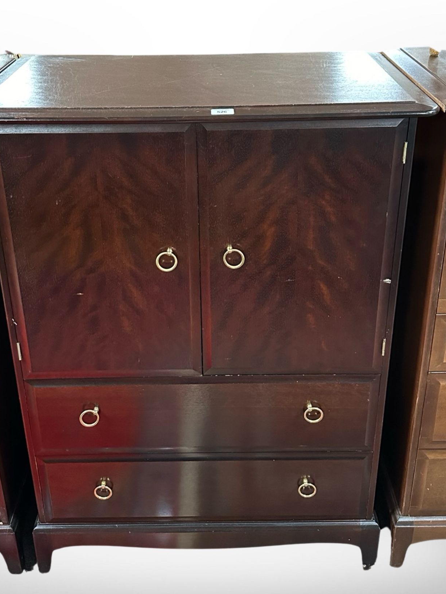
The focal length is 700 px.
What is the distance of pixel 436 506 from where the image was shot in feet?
5.11

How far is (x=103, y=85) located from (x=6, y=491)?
0.90m

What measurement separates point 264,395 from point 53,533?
1.92 ft

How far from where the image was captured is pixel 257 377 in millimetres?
1418

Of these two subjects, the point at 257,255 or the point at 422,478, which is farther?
the point at 422,478

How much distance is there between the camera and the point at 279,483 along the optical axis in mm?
1525

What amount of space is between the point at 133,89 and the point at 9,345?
2.13ft

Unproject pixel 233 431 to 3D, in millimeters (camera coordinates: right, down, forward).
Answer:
(22, 285, 1469)

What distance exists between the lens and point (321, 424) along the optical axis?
4.81 ft

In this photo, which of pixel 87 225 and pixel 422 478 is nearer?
pixel 87 225

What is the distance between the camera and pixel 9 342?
158 centimetres

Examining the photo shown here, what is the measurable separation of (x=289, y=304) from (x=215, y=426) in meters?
0.32

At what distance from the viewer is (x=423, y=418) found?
4.81 ft

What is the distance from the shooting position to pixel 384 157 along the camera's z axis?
1.22 meters

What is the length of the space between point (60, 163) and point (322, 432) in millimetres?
760

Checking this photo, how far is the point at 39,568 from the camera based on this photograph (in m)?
1.58

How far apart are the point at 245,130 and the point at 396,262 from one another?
0.38 meters

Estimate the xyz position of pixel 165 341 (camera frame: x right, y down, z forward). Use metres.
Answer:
(-0.11, 0.09, 1.37)

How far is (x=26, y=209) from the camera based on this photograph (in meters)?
1.24

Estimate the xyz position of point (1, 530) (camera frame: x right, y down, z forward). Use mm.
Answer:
(-494, 523, 1543)
